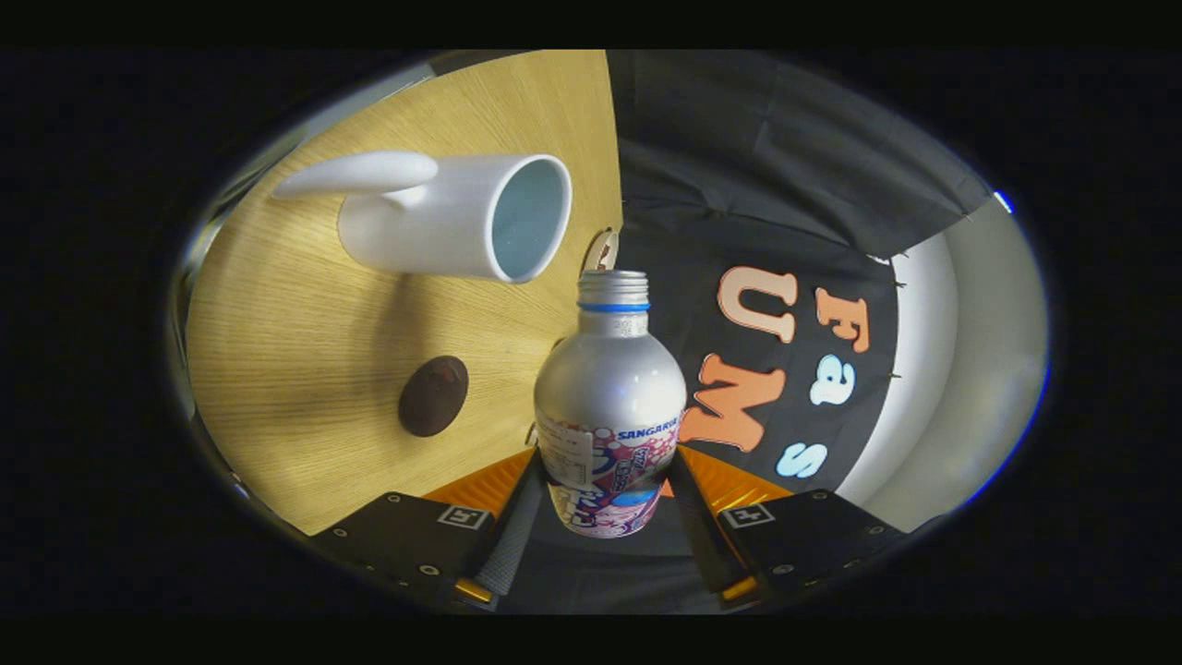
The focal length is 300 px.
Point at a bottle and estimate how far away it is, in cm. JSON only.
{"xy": [609, 389], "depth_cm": 10.4}
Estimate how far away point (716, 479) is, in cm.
10.3
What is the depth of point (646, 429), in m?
0.107
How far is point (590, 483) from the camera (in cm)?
11.5
